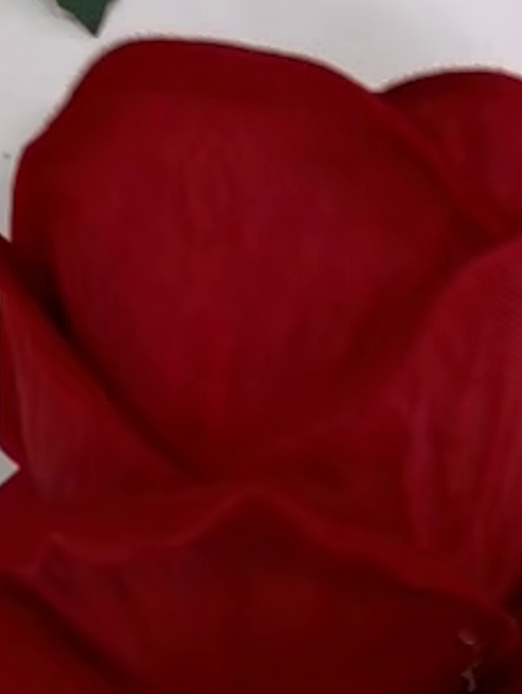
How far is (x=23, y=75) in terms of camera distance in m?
0.119

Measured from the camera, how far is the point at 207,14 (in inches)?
4.79

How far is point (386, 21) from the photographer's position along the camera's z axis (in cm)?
12.4

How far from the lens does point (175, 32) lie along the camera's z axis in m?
0.121

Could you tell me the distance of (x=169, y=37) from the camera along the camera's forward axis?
0.397ft

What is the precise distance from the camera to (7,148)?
0.393 ft

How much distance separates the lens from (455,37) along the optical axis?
12.5 cm

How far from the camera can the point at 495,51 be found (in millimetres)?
126
